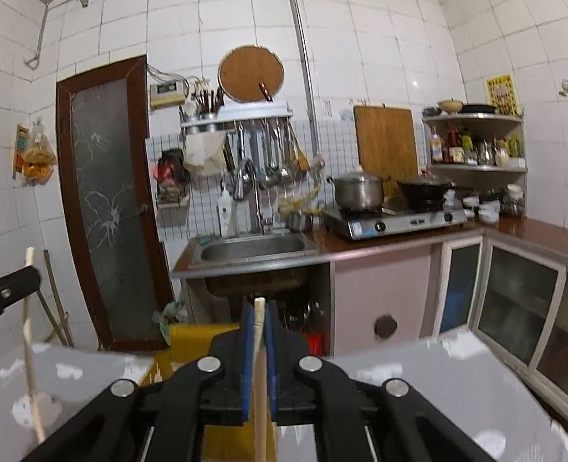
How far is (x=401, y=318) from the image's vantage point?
1.283m

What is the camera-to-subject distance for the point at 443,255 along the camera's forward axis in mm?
1178

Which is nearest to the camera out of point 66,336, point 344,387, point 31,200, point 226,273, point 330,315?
point 344,387

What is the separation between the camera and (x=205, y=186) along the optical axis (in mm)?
1480

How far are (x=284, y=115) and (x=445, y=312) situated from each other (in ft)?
4.420

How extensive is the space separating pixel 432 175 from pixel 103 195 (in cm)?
208.0

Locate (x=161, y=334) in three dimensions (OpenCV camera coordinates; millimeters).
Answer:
(-798, 683, 1629)

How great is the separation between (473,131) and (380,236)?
46.45 inches

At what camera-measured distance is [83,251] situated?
142.8 cm

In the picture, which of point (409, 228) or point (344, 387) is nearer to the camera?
point (344, 387)

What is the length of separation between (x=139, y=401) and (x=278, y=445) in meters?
0.328

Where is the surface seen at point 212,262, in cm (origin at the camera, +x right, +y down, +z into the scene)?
(-27.2, 12.1, 105.2)

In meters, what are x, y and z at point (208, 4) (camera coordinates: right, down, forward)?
(-0.419, -1.398, 1.264)

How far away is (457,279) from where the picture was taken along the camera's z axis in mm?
1234

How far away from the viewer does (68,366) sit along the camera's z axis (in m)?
0.400

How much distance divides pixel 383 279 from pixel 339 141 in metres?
0.834

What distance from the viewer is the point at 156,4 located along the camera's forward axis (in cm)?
119.5

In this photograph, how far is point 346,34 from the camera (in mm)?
1453

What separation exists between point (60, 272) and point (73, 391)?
152.2 cm

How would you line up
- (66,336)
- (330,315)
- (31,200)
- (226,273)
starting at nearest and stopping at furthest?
(226,273) → (330,315) → (31,200) → (66,336)

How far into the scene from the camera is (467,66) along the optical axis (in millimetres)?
1554

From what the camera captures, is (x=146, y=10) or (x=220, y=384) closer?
(x=220, y=384)
